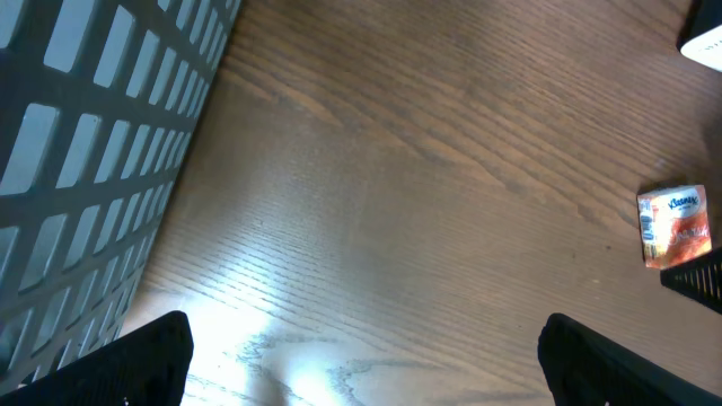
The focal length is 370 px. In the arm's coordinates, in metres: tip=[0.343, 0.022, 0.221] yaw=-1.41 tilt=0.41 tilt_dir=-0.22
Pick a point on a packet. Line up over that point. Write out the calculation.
Packet: pixel (672, 208)
Spot straight below the gripper: (320, 222)
Gap right in the picture ≈ 0.334 m
Gap up in the picture ≈ 0.015 m
Picture right, in the arm's axes = (cos(yaw), sin(yaw)) = (cos(-1.41), sin(-1.41)) = (0.160, -0.987)
Picture up, in the arm's axes = (-sin(yaw), cos(yaw)) = (0.987, 0.160)
Move = gap right * picture right + gap up * picture up = 0.334 * (0.160, -0.987) + 0.015 * (0.987, 0.160) = (0.068, -0.327) m
New position = tip + move = (0.343, 0.022) + (0.068, -0.327) = (0.411, -0.305) m
Distance to move = sqrt(0.068^2 + (-0.327)^2) = 0.334 m
Lined up to begin with (within 0.02 m)? 0.334 >= 0.02, so no
